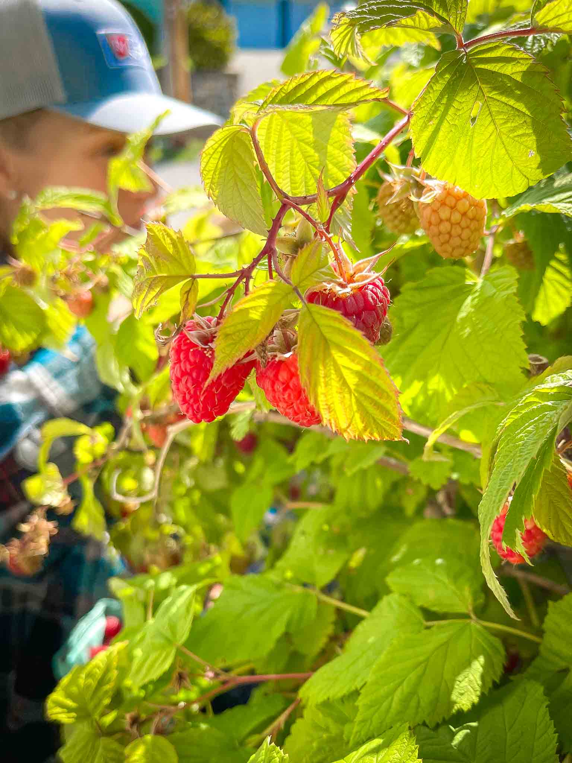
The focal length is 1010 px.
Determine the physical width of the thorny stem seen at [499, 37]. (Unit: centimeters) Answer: My estimate is 0.2 cm.
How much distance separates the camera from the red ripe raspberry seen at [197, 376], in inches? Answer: About 10.7 in from the camera.
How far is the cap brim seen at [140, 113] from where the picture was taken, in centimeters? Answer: Roughly 65.1 cm.
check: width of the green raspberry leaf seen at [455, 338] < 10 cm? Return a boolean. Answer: True
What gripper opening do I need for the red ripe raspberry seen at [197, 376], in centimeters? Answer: I'd say 2.3 cm.
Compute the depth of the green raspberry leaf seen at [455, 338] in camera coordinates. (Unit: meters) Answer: It's roughly 0.323 m from the lens.
